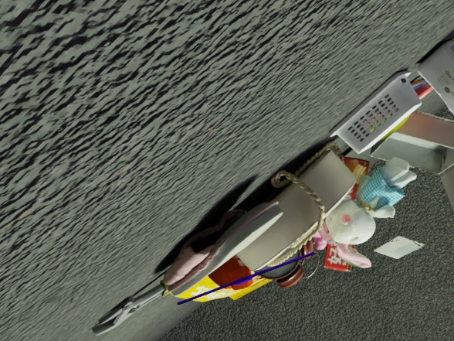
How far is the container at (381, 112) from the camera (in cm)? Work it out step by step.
Opposite edges: (336, 137), (412, 73)
Physical size ≈ 13.8 cm
Apparent size = sqrt((412 - 336)^2 + (137 - 73)^2) = 99 px
Focal length ≈ 710 px
Distance from the camera = focal length * physical size / apparent size = 710 * 13.8 / 99 = 99.0 cm
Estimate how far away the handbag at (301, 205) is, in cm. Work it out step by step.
Opposite edges: (343, 160), (246, 266)
Physical size ≈ 21.8 cm
Apparent size = sqrt((343 - 246)^2 + (266 - 160)^2) = 144 px
Distance from the camera = focal length * physical size / apparent size = 710 * 21.8 / 144 = 107.5 cm
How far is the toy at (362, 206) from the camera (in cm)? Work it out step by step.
Opposite edges: (395, 158), (357, 267)
Physical size ≈ 18.1 cm
Apparent size = sqrt((395 - 357)^2 + (267 - 158)^2) = 115 px
Distance from the camera = focal length * physical size / apparent size = 710 * 18.1 / 115 = 111.7 cm
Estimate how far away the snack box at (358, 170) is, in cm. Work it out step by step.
Opposite edges: (354, 158), (338, 271)
Physical size ≈ 24.2 cm
Apparent size = sqrt((354 - 338)^2 + (271 - 158)^2) = 114 px
Distance from the camera = focal length * physical size / apparent size = 710 * 24.2 / 114 = 150.7 cm
